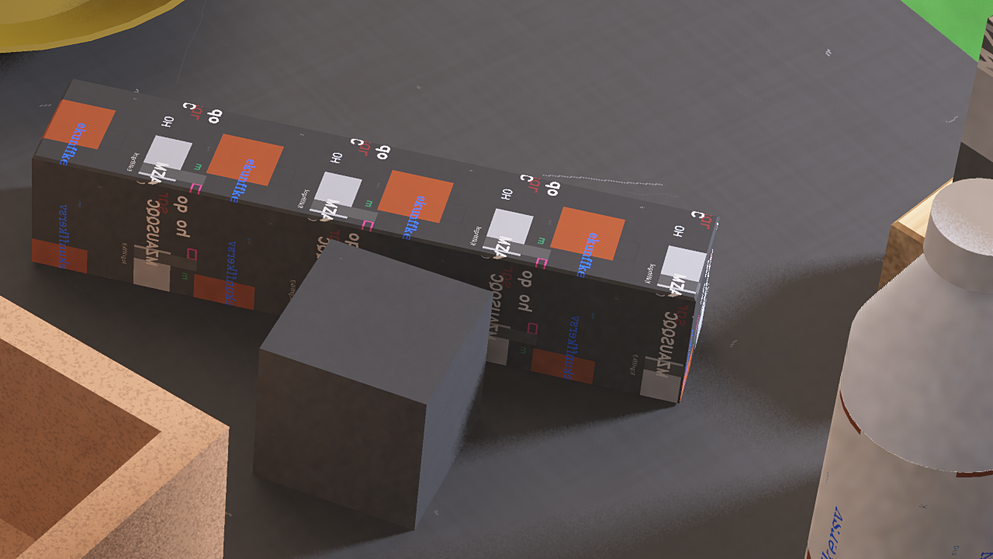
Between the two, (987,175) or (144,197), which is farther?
(144,197)

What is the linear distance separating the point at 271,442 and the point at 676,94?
226mm

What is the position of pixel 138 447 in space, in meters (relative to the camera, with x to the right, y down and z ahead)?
(-0.097, 0.045, 1.038)

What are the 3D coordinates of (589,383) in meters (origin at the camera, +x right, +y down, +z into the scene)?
(0.028, 0.031, 1.161)

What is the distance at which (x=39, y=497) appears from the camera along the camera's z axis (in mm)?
1080

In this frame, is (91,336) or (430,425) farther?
(91,336)

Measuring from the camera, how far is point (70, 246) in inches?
46.16

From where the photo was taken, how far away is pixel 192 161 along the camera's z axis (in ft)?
3.792

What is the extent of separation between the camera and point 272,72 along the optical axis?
4.125 feet

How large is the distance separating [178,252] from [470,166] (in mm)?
92

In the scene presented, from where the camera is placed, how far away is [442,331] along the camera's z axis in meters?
1.099

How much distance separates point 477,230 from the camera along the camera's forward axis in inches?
45.02

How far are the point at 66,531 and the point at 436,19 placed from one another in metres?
0.337

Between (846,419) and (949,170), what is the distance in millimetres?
239

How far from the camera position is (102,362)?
1.045 meters

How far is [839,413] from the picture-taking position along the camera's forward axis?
3.392 ft

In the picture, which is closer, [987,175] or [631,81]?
[987,175]
